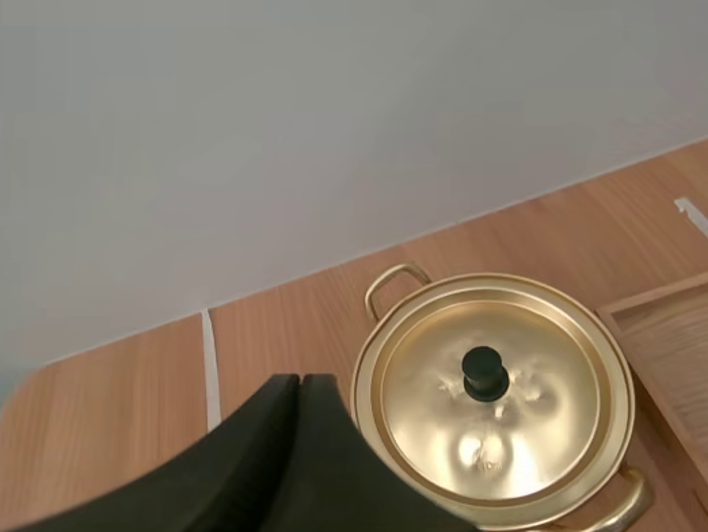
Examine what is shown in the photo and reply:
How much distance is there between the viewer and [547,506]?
0.28 metres

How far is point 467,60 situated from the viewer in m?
0.38

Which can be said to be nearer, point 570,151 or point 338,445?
point 338,445

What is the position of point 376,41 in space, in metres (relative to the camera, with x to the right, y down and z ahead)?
(0.015, -0.153, 0.358)

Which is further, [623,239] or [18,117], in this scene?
[623,239]

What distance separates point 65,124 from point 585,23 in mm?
375

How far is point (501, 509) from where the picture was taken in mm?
283

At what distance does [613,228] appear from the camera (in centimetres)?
46.5

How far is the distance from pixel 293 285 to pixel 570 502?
1.047 feet

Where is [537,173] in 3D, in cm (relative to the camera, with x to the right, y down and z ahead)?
(17.1, -8.7, 48.8)

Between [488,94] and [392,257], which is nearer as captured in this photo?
[488,94]

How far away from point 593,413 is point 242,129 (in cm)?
30.1

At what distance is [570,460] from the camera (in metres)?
0.29

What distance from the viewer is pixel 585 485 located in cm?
27.8

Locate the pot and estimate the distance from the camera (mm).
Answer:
(494,407), 315 mm

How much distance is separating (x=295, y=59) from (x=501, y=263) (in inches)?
9.84

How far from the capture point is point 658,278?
1.390 feet

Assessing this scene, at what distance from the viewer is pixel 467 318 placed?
0.36 meters
